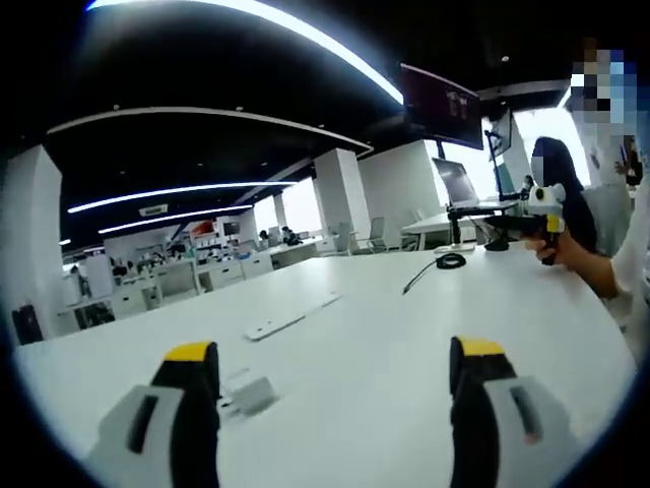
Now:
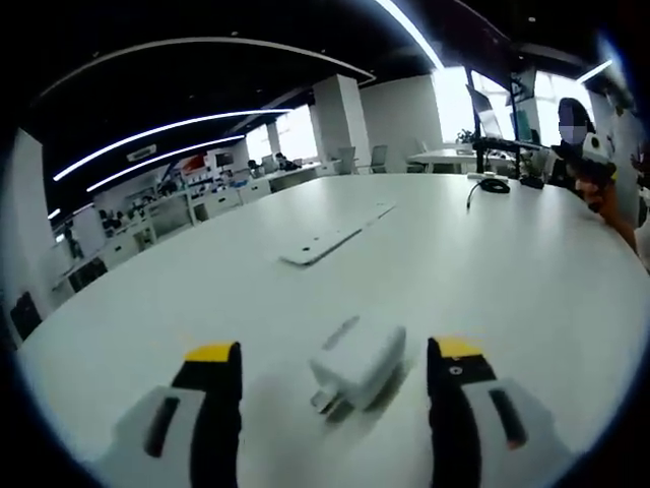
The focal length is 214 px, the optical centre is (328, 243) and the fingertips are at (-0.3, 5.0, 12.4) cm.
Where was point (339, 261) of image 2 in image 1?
[284, 340]
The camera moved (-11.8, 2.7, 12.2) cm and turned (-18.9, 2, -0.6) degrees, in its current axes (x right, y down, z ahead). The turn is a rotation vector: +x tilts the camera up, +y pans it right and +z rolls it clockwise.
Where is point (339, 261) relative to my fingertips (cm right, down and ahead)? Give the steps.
In image 1: (284, 340)
Lens distortion: too large to triangulate
Depth by eye ≈ 25.8 cm
Right of the camera = (x − centre x) × depth ÷ focal length = (339 − 328) × 25.8 ÷ 214 = 1.3 cm
Down from the camera = (y − centre y) × depth ÷ focal length = (261 − 243) × 25.8 ÷ 214 = 2.2 cm
From the fingertips = (right, down, depth) − fingertips = (1.3, 2.2, 25.8) − (-0.3, 5.0, 12.4) = (1.6, -2.8, 13.4) cm
Would closing now pinch that exact spot? no
